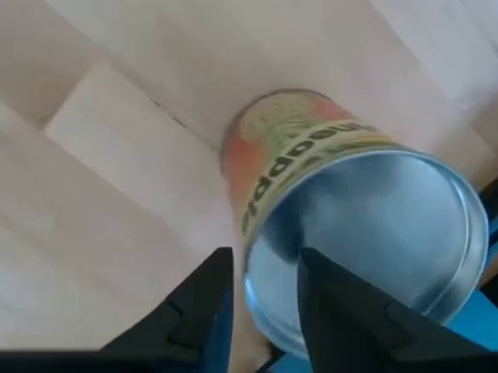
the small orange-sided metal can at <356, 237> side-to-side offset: Right: 3 centimeters.
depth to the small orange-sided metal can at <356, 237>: 12 centimeters.
